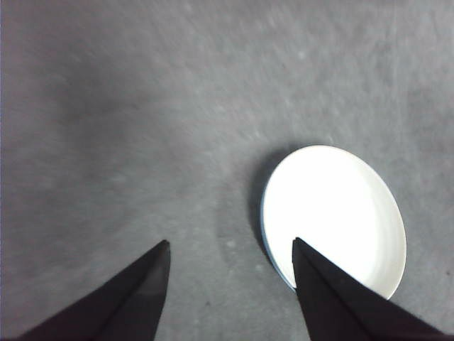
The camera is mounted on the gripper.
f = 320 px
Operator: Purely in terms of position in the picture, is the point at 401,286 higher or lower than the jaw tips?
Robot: The point at 401,286 is lower in the picture.
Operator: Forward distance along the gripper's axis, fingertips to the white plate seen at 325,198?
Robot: I'd say 0.28m.
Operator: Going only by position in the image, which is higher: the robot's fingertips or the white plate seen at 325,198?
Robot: In the image, the white plate seen at 325,198 appears higher than the robot's fingertips.
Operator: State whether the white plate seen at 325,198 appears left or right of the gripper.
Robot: I'm going with right.
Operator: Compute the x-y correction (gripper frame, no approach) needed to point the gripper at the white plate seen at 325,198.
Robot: Move 0.12m right and 0.11m down.
